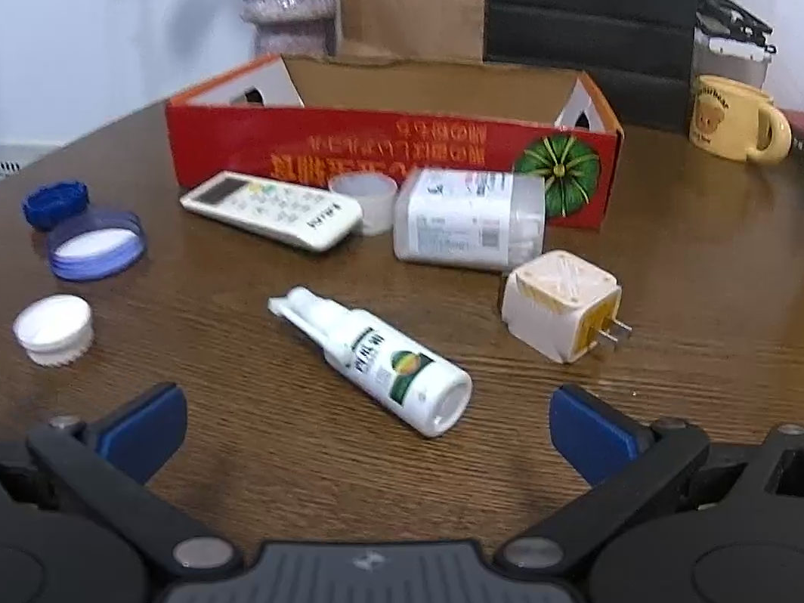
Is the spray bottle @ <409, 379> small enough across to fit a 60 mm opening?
Yes
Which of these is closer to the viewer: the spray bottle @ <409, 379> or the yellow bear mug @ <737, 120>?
The spray bottle
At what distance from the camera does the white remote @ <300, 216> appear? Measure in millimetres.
332 mm
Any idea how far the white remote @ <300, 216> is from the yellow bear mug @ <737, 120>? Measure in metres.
0.486 m
